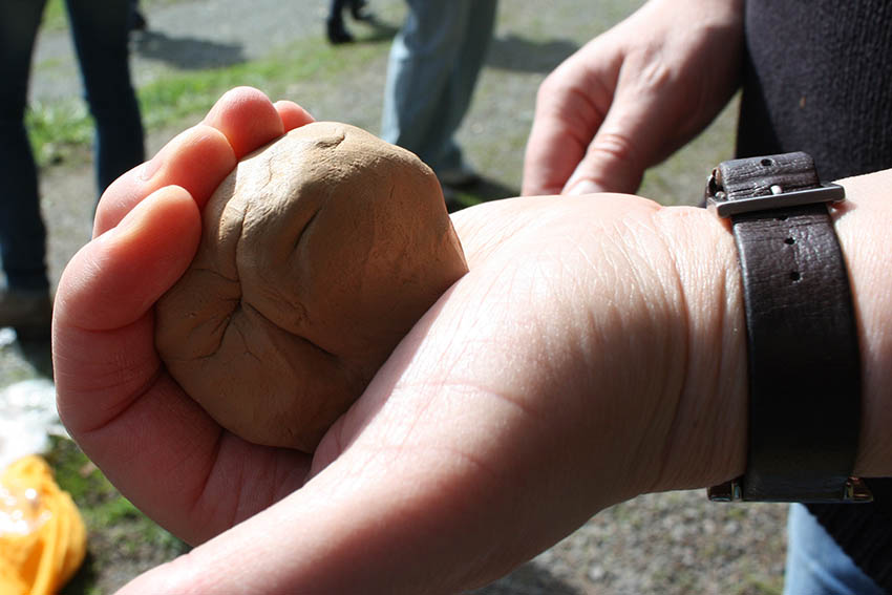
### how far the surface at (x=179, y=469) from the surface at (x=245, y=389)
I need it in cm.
Approximately 2.1 cm

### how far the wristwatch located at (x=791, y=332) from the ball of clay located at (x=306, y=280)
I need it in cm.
Approximately 9.4 cm

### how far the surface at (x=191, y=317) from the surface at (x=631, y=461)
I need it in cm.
Approximately 9.2 cm

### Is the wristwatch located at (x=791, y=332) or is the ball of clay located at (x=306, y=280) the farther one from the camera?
The ball of clay

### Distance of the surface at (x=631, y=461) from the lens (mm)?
Approximately 230 mm

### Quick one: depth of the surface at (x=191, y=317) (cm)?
Approximately 25.2 cm

